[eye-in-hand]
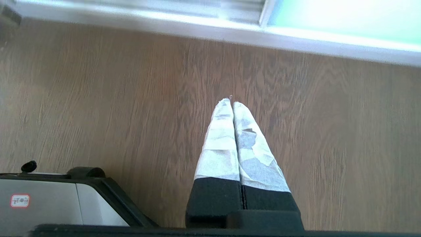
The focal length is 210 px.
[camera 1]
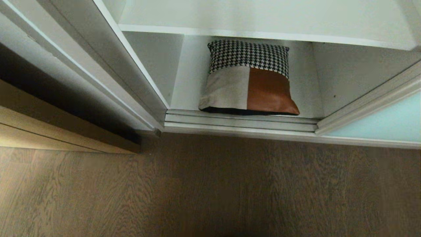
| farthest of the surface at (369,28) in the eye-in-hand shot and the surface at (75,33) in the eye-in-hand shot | the surface at (75,33) in the eye-in-hand shot |
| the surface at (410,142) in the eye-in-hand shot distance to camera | 62.7cm |
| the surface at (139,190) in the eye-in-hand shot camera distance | 60.1cm |
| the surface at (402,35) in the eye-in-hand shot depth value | 54.4cm |
